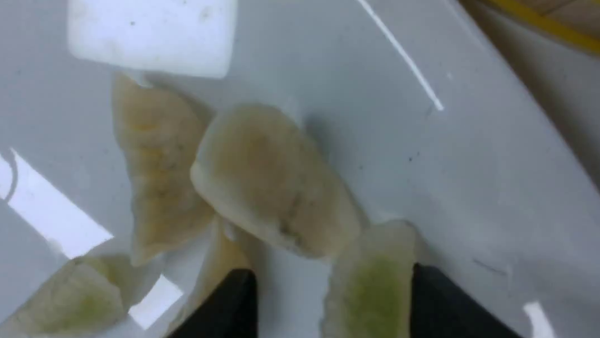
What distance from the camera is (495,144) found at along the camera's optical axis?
0.140m

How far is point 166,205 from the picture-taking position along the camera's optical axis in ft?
0.505

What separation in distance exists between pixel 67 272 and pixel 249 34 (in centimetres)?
10.2

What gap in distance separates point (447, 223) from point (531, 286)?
0.123 feet

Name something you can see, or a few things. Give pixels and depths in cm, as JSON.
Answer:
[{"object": "green dumpling", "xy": [371, 294], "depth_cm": 15.0}]

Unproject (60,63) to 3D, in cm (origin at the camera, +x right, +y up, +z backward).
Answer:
(-7.4, 3.3, -15.9)

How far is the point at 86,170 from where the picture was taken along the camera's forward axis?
171 millimetres

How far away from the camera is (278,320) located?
6.82 inches

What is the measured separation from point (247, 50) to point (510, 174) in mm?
82

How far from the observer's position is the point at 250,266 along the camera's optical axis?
0.548ft

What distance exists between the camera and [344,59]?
0.142m

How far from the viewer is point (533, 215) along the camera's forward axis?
14.2 centimetres

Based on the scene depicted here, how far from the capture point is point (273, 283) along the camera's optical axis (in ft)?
0.544

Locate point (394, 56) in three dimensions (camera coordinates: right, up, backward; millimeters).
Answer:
(26, 31, -139)

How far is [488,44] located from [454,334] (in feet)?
0.252
